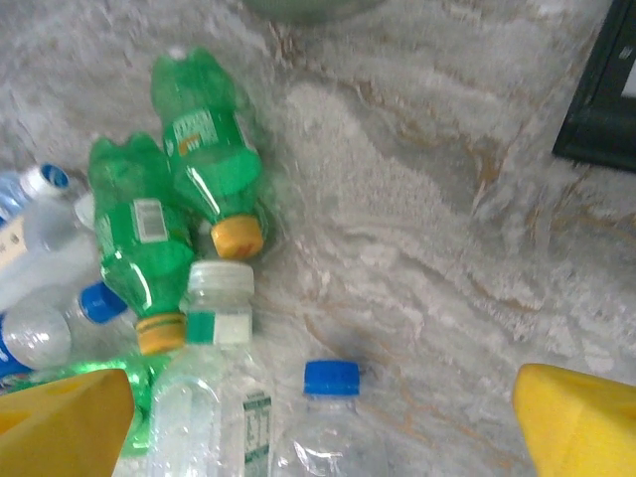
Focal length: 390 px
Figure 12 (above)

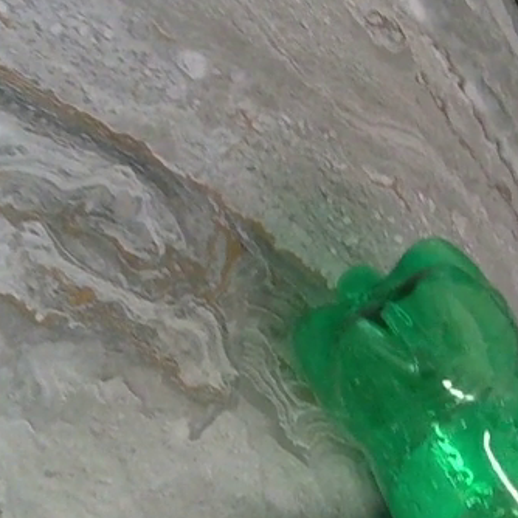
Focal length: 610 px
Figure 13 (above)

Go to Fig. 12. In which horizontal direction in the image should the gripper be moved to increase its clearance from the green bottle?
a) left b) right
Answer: b
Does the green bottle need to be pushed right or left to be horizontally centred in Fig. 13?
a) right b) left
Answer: b
